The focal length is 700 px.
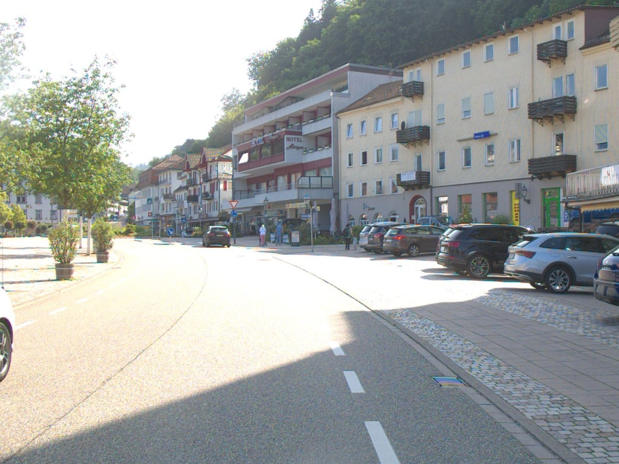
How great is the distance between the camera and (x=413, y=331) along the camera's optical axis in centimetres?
1086

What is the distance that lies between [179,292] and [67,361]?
9274mm

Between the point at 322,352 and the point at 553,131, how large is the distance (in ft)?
139

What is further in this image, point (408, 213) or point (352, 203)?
point (352, 203)

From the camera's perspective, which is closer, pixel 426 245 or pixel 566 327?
pixel 566 327

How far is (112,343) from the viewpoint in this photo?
32.8ft

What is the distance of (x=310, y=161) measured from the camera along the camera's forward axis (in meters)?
77.5

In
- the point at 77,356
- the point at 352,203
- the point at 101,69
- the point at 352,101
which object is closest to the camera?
the point at 77,356

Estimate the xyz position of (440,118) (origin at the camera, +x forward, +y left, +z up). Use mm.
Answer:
(57381, -10855, 8936)

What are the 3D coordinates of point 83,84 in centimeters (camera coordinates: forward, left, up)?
(2886, 911, 568)

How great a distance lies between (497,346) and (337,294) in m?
8.34

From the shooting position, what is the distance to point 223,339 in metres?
10.1

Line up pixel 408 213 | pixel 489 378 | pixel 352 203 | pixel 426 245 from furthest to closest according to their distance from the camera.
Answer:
pixel 352 203, pixel 408 213, pixel 426 245, pixel 489 378

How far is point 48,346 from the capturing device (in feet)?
32.7

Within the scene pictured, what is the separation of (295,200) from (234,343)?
67618 mm

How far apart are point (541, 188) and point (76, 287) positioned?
118 feet

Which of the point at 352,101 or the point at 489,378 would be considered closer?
the point at 489,378

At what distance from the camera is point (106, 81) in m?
29.3

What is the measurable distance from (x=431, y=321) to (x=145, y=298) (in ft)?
24.5

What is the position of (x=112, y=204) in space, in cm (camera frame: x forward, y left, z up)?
(4078, 1130, 152)

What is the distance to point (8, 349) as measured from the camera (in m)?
7.62

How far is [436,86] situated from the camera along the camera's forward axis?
5791 cm

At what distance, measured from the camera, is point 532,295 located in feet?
52.8
